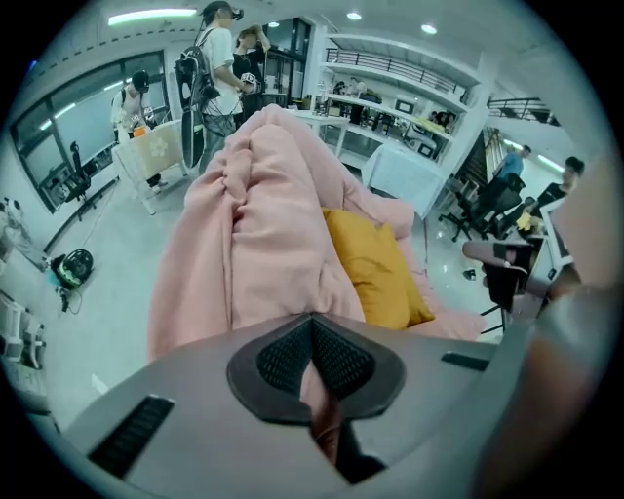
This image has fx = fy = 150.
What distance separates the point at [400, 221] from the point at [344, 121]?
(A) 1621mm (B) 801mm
(A)
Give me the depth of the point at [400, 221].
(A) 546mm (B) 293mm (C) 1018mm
(A)
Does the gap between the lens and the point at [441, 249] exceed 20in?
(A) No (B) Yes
(B)
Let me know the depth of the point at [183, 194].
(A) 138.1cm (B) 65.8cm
(A)
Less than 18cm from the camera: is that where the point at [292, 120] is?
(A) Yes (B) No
(B)
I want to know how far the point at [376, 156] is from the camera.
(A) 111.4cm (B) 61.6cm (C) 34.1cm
(A)
